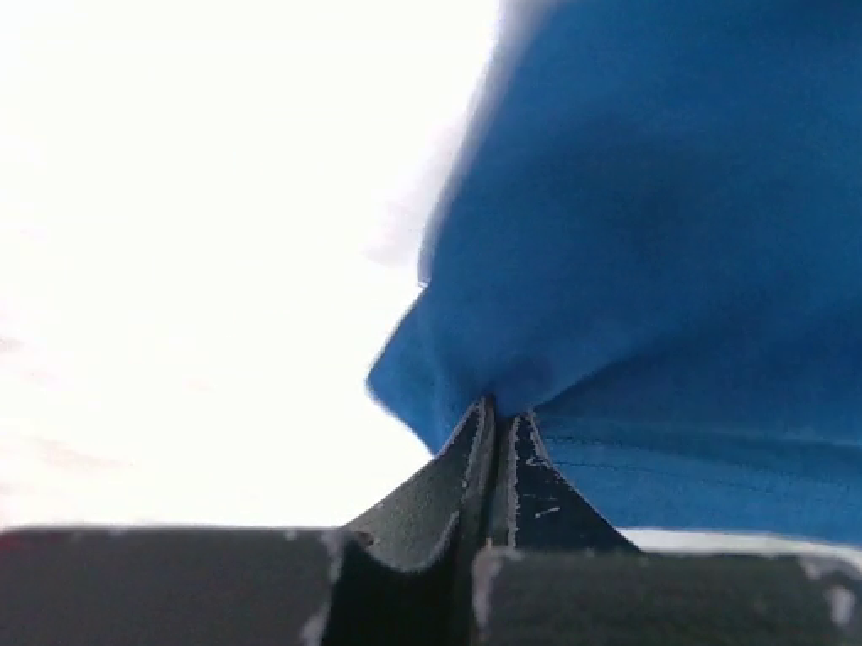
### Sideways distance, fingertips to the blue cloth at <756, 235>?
2.1 in to the right

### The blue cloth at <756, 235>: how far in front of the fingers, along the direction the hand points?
approx. 1.1 in

